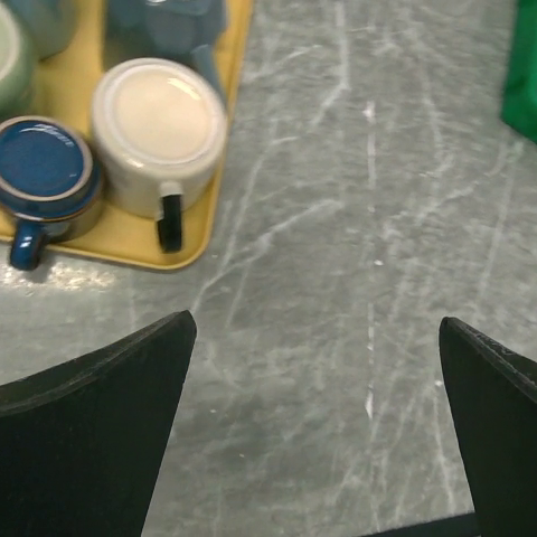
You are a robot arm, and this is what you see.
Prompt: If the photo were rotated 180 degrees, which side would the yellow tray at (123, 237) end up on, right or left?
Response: Right

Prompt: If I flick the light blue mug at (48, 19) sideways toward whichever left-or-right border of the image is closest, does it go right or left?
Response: Left

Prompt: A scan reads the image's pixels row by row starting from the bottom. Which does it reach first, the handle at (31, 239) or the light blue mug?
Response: The handle

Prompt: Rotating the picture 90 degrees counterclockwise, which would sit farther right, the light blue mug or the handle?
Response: The handle

